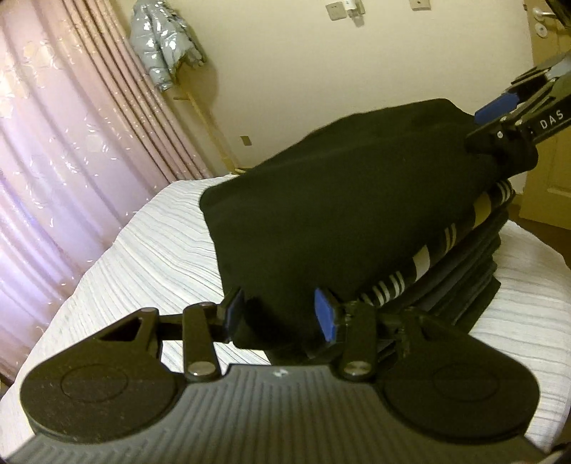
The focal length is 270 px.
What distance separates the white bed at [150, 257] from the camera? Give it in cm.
79.3
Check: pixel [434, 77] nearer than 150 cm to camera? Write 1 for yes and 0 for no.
1
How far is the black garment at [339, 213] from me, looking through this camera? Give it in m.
0.204
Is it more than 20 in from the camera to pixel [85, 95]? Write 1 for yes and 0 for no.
1
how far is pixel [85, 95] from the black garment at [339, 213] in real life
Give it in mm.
1629
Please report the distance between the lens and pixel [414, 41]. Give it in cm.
82.1
